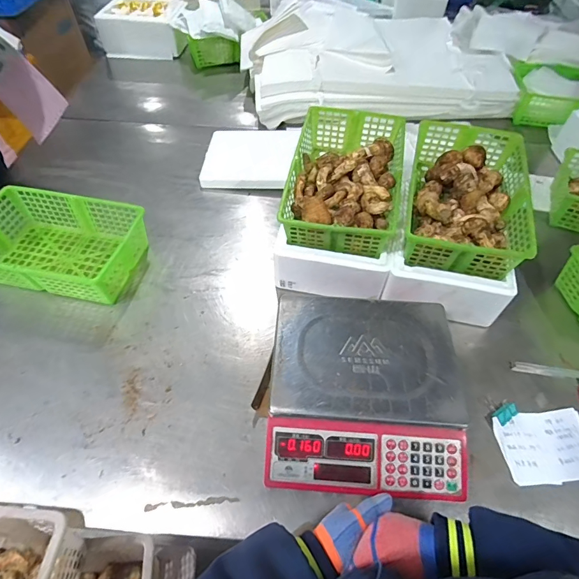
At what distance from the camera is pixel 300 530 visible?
0.55 m

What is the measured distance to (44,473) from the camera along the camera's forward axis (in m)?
0.59

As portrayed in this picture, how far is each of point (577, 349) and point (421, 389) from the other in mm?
376

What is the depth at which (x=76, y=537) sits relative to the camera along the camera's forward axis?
60.2 cm

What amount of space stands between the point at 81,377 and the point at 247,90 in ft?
3.42

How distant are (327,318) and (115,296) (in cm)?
44.7

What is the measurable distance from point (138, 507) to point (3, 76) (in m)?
1.00

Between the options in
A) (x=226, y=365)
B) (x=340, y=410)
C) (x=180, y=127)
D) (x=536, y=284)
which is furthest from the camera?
(x=180, y=127)

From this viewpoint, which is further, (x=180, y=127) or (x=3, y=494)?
(x=180, y=127)

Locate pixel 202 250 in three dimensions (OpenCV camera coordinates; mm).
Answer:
(-204, -90, 876)

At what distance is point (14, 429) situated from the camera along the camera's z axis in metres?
0.63

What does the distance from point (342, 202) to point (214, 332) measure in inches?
14.15

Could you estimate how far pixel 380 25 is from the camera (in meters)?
1.30

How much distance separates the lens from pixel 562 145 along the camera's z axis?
3.485 ft

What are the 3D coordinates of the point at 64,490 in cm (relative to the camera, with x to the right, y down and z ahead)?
(-34.9, 31.2, 58.2)

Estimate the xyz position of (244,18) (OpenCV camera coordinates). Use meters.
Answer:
(-0.158, -0.954, 1.321)

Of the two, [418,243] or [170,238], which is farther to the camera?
[170,238]

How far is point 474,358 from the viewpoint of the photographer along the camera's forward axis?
715 millimetres

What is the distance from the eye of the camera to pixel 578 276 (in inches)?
29.42

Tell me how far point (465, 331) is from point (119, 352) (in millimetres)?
682

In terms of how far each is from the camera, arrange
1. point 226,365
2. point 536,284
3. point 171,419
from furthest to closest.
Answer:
point 536,284
point 226,365
point 171,419

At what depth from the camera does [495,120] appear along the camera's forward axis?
1.20 metres

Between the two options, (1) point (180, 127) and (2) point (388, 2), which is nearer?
(1) point (180, 127)
